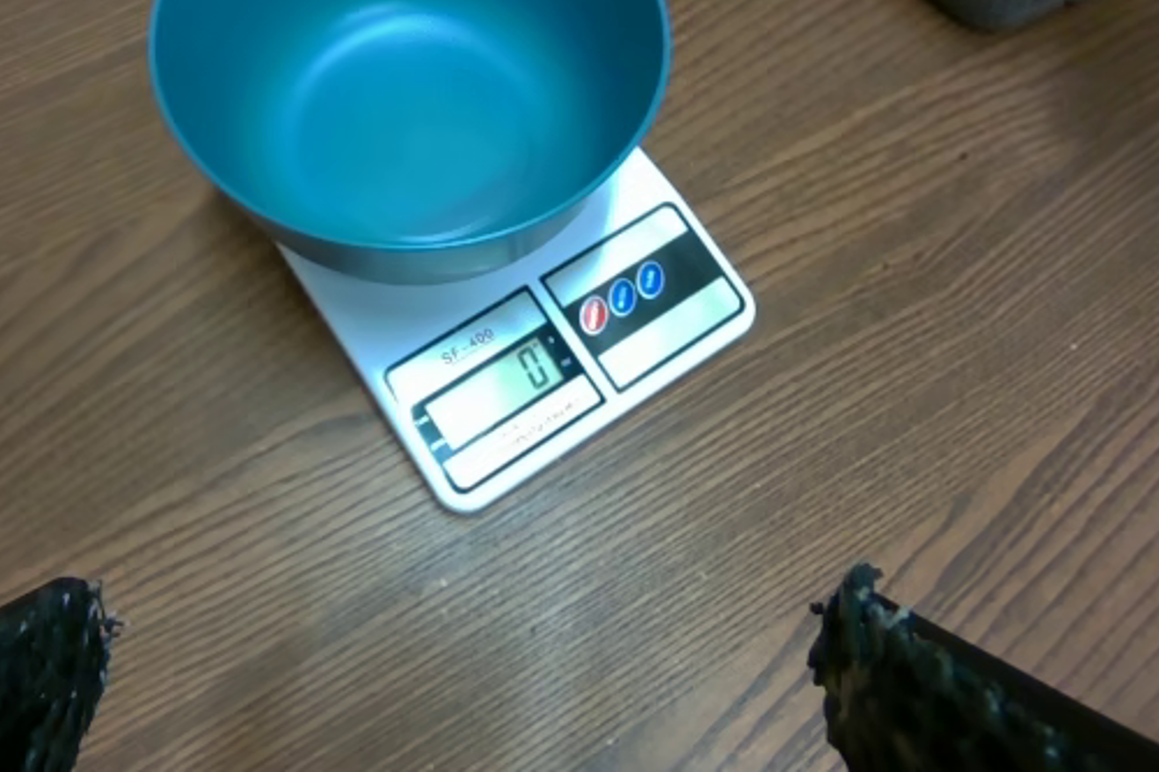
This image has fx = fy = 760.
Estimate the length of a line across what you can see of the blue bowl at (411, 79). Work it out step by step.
Real size: about 15.5 cm
Opposite edges: (158, 95), (661, 95)
Apparent size = 661 - 158 = 503 px
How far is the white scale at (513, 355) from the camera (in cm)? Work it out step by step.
Real size: about 15.1 cm
Opposite edges: (370, 388), (677, 193)
Apparent size = sqrt((677 - 370)^2 + (388 - 193)^2) = 364 px
Distance = focal length * real size / apparent size = 760 * 15.1 / 364 = 31.5 cm
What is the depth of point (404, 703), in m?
0.266
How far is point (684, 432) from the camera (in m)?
0.303
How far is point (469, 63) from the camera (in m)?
0.311
